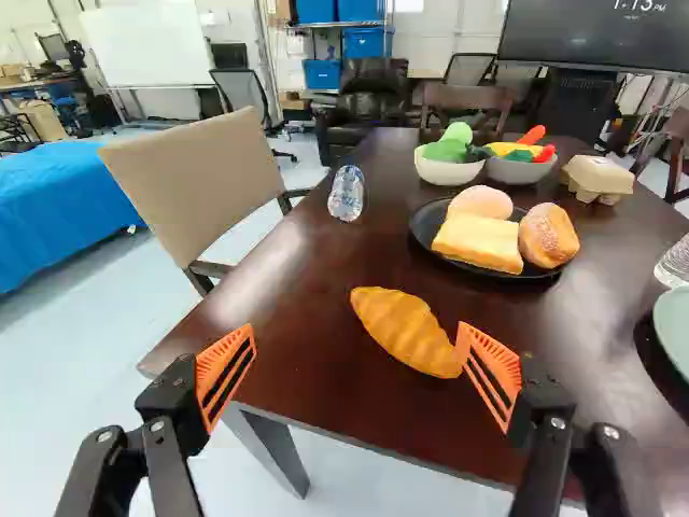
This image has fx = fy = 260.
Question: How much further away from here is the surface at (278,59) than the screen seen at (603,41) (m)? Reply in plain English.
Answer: The depth of the surface at (278,59) minus the depth of the screen seen at (603,41) comes out to 0.99 m.

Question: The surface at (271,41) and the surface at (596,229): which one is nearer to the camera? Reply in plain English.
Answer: The surface at (271,41) and the surface at (596,229) differ in depth, and the closer of them is the surface at (596,229).

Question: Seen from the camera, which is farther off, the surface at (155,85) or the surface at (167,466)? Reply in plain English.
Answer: When the surface at (155,85) and the surface at (167,466) are compared by camera distance, the farther is the surface at (155,85).

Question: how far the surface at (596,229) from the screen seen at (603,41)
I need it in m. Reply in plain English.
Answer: The surface at (596,229) and the screen seen at (603,41) are 3.07 m apart.

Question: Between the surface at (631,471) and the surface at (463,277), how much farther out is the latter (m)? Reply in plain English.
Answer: From the viewpoint, the surface at (463,277) is farther than the surface at (631,471) by approximately 0.28 m.

